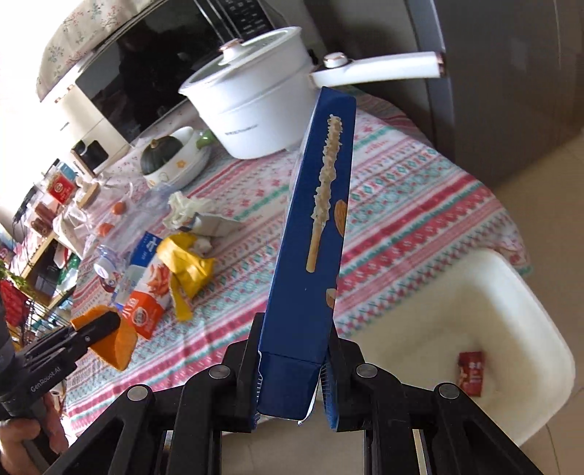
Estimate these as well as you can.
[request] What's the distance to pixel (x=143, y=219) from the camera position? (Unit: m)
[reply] It's roughly 0.403 m from the lens.
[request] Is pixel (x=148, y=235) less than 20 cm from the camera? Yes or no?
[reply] no
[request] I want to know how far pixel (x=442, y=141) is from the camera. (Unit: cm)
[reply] Pixel (x=442, y=141) sits about 41.6 cm away.
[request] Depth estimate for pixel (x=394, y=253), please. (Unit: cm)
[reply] Its depth is about 24.7 cm.
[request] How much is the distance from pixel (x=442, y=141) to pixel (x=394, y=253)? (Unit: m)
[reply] Around 0.332 m.
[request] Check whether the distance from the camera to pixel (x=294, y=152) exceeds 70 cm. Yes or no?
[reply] no
